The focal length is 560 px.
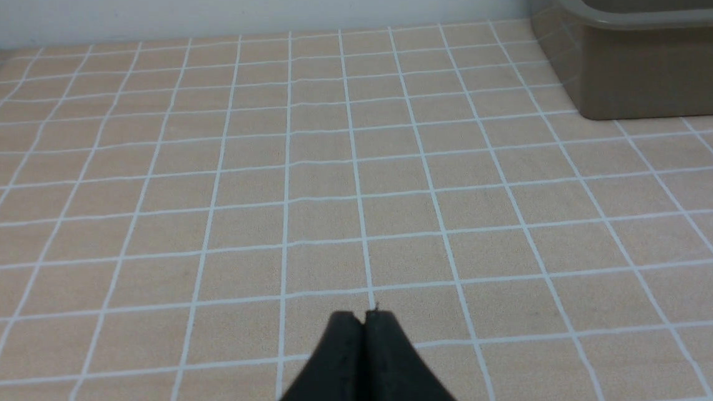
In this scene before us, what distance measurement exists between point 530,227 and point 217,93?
0.277 m

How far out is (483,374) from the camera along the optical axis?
0.870 feet

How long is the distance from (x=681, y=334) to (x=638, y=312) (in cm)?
2.1

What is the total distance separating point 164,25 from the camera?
0.549m

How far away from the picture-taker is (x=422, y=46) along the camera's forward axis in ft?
1.746

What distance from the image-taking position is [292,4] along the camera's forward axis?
544 mm

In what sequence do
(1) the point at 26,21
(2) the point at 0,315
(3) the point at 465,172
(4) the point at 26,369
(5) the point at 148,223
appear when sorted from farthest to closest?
(1) the point at 26,21 > (3) the point at 465,172 > (5) the point at 148,223 > (2) the point at 0,315 > (4) the point at 26,369

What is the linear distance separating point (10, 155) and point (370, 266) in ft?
0.917

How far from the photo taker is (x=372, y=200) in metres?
0.363

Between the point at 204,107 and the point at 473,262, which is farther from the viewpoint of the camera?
the point at 204,107

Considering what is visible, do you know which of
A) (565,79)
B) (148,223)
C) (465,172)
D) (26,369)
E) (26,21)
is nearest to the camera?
(26,369)

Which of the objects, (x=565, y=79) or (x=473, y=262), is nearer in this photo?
(x=473, y=262)

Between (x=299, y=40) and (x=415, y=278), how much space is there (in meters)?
0.319

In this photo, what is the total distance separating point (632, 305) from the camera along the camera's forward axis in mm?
295

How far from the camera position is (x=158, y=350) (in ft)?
0.912

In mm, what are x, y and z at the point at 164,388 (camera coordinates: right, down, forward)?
(-89, 88, 262)

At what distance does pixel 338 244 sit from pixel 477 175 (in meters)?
0.113

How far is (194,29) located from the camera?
0.554 meters

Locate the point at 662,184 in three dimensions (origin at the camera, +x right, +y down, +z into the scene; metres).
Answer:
(0.198, -0.010, 0.370)

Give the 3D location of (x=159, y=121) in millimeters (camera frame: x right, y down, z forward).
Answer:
(-153, -61, 438)

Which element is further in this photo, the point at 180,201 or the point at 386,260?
the point at 180,201

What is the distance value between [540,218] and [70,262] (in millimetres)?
279

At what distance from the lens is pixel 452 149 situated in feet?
1.329
